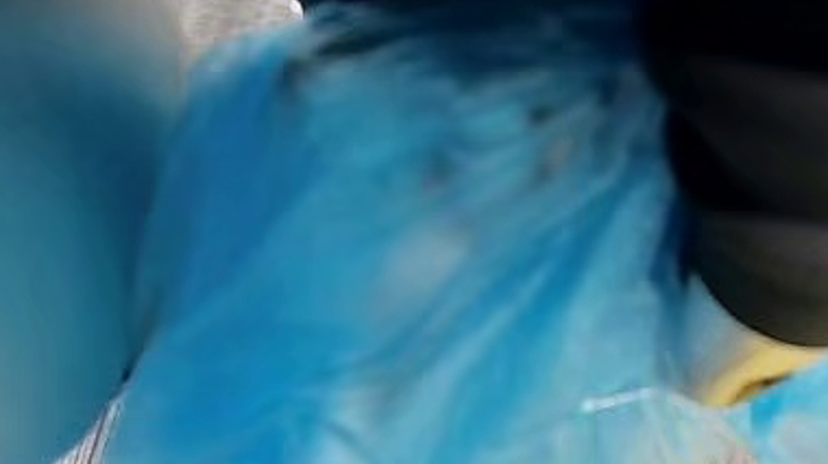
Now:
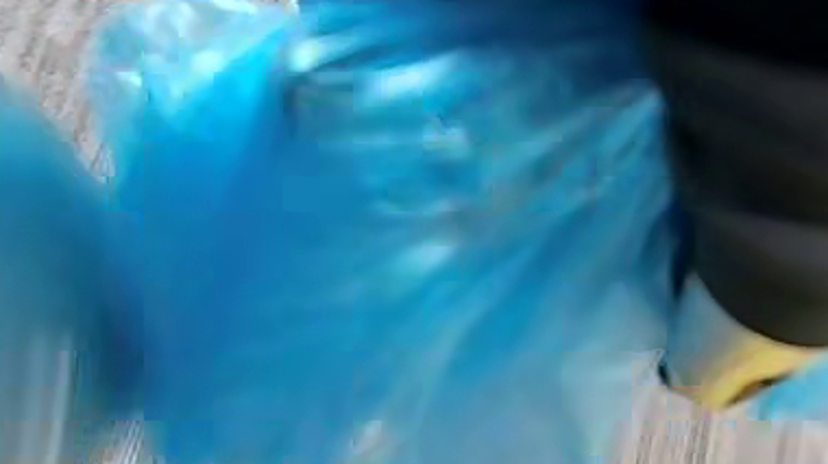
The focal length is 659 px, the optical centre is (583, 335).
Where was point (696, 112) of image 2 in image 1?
on the gripper
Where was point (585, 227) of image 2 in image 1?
moved
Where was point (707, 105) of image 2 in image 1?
on the gripper
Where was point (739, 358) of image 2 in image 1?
on the gripper
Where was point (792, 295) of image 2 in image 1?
on the gripper
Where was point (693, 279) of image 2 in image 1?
on the gripper
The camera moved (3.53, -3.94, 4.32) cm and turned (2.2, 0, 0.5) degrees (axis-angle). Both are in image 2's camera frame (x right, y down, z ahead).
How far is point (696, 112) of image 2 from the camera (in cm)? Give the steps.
Same point in image 1: it moves with the camera, so can't triangulate
Depth ≈ 6.4 cm
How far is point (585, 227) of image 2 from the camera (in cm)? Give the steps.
Same point in image 1: it moved, so can't triangulate
Depth ≈ 9.2 cm
